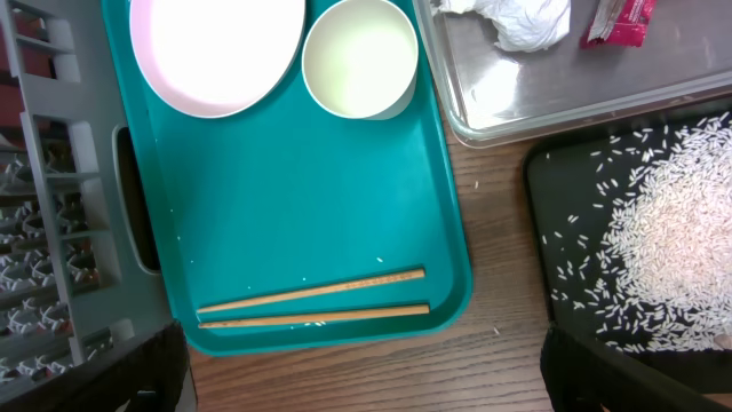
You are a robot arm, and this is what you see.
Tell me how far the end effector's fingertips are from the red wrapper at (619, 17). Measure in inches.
10.2 inches

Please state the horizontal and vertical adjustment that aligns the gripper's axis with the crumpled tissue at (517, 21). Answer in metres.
Right by 0.103 metres, then up by 0.080 metres

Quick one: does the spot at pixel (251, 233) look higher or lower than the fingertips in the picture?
Higher

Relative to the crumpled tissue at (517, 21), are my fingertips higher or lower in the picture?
Lower

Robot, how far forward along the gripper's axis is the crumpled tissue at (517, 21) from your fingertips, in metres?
0.208 metres

